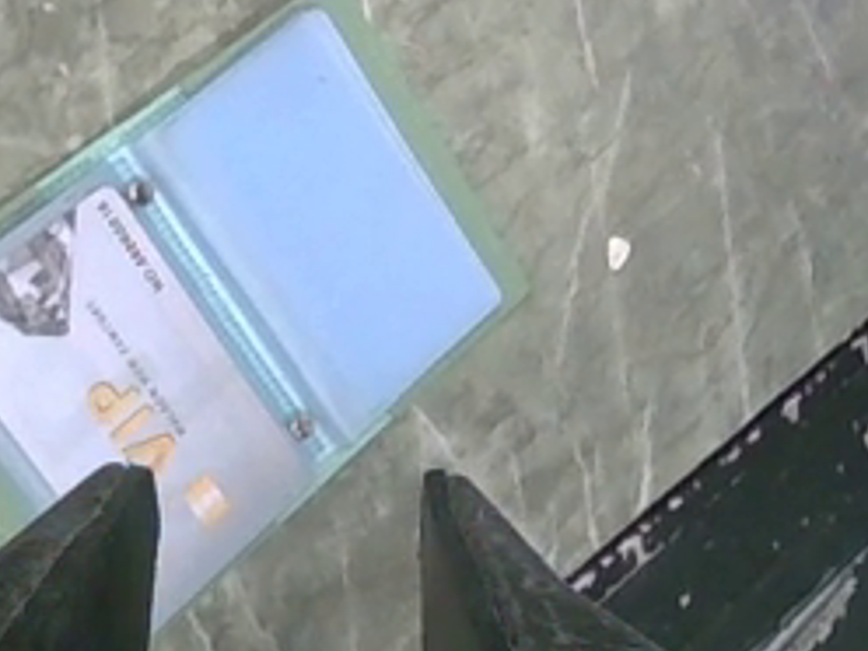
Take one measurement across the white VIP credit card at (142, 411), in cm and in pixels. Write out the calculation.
Physical size: about 9.2 cm
Endpoints: (9, 245), (247, 543)
Size in the image = sqrt((247 - 9)^2 + (543 - 245)^2) = 381 px
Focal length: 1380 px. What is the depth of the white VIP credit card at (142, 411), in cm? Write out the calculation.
Distance = focal length * physical size / size in the image = 1380 * 9.2 / 381 = 33.3 cm
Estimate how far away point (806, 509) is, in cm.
45.1
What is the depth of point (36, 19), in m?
0.323
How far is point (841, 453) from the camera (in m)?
0.460
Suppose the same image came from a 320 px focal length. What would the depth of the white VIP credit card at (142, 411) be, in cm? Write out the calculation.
Distance = focal length * physical size / size in the image = 320 * 9.2 / 381 = 7.7 cm
